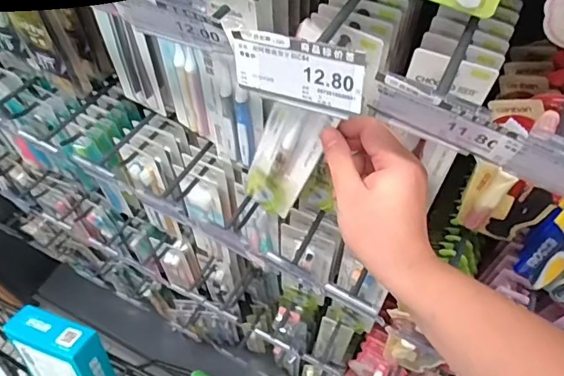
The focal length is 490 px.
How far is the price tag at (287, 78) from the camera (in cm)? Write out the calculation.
Edge pixels: (234, 58), (364, 87)
Actual size ≈ 8.1 cm
Apparent size = √((364 - 234)² + (87 - 58)²) = 133 px
Depth = focal length · actual size / apparent size = 490 · 8.1 / 133 = 29.8 cm
